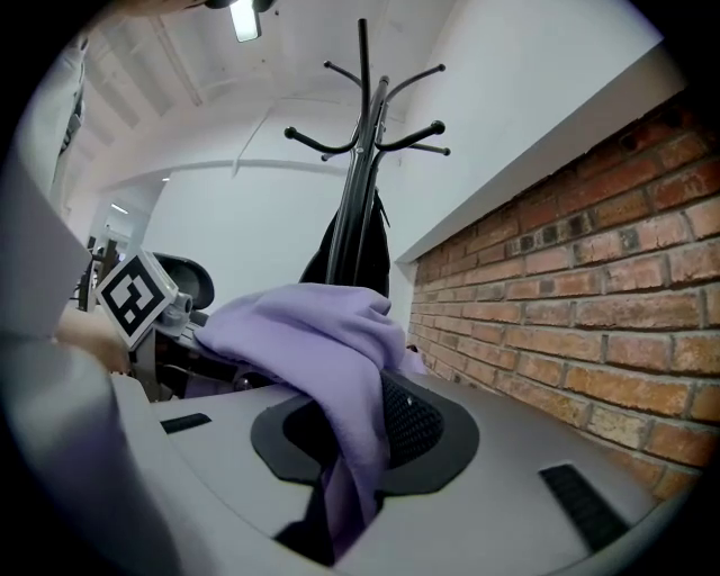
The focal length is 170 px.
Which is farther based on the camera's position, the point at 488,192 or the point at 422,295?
the point at 422,295

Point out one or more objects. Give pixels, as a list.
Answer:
- fabric [327,339]

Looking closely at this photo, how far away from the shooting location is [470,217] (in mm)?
452

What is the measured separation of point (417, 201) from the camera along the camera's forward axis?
0.744 m

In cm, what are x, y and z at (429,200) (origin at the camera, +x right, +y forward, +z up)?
(26.6, 61.9, 34.7)

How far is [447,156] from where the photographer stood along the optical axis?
0.485 metres

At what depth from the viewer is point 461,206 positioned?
411 mm

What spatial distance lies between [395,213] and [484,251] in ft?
2.800

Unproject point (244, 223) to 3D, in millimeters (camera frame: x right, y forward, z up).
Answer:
(-890, 1084, 476)

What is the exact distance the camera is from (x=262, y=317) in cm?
10.1

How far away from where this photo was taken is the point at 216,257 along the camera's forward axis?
103.3cm

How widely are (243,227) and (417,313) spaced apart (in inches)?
52.67

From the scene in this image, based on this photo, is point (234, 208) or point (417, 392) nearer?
point (417, 392)

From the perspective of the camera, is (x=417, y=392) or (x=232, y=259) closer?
(x=417, y=392)

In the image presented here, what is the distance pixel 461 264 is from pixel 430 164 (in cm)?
46.9

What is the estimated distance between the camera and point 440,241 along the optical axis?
2.147 feet

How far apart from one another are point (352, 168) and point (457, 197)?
13.89 inches

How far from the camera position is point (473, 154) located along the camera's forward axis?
1.126 ft
